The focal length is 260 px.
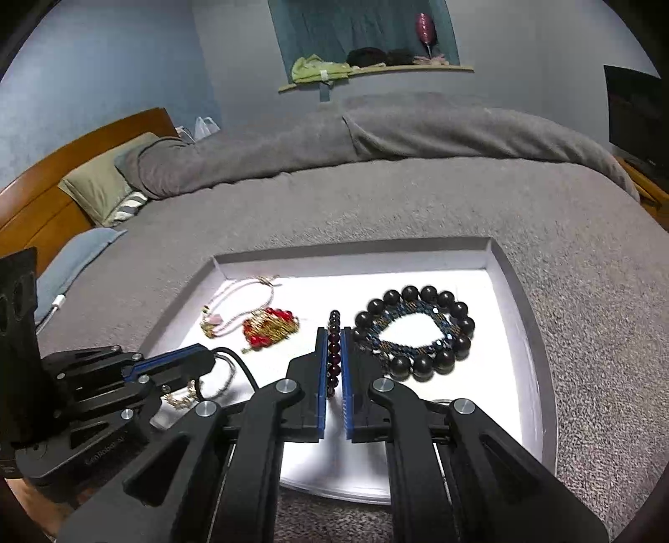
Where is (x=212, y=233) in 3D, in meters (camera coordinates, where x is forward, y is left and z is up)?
(0.433, 0.218, 0.074)

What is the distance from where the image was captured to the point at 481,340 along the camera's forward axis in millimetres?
153

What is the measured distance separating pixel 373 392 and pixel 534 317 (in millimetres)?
118

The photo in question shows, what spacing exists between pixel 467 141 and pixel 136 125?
1.779m

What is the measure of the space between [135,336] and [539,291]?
17.26 inches

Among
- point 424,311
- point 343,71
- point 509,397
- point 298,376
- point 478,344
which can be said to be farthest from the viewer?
point 343,71

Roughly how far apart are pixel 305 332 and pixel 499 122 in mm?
597

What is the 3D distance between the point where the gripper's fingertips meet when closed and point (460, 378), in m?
0.086

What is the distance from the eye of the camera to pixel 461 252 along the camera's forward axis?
0.201 metres

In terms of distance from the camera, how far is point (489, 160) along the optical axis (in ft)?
1.416

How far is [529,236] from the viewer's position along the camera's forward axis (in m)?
0.224

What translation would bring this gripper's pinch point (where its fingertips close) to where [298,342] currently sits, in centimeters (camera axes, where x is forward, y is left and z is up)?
(6.6, 2.7, -1.7)

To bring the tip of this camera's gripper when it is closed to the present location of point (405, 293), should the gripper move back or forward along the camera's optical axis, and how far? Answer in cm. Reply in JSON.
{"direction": "forward", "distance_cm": 6.4}

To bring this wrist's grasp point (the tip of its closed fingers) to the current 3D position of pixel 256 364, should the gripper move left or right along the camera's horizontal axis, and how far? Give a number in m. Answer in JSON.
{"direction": "left", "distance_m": 0.059}

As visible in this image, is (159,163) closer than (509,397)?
No

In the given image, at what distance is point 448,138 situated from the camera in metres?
0.467

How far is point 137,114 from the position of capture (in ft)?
3.532

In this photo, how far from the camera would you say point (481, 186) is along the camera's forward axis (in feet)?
1.123

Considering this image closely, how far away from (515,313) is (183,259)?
1.465ft

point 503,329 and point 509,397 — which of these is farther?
point 503,329

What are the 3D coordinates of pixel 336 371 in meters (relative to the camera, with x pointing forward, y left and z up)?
(0.108, -0.003, -0.043)

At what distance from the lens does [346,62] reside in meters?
1.603

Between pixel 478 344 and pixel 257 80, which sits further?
pixel 257 80

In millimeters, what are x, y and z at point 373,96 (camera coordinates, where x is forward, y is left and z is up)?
(925, -186, 781)

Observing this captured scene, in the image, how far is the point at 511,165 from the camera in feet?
1.286

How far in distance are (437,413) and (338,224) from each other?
28.8 cm

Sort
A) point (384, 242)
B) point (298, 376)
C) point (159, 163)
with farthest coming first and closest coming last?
1. point (159, 163)
2. point (384, 242)
3. point (298, 376)
